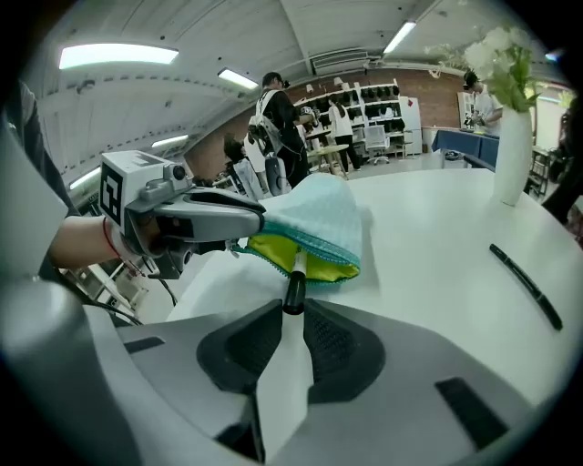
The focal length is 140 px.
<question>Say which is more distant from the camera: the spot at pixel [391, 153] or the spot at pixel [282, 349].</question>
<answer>the spot at pixel [391, 153]</answer>
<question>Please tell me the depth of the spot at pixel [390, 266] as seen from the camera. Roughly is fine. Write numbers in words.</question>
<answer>five inches</answer>
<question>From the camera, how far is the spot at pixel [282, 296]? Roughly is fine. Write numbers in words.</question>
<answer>six inches</answer>
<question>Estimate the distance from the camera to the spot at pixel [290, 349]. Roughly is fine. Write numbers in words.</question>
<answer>four inches</answer>
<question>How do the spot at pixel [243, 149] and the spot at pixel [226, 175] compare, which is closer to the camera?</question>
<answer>the spot at pixel [243, 149]</answer>
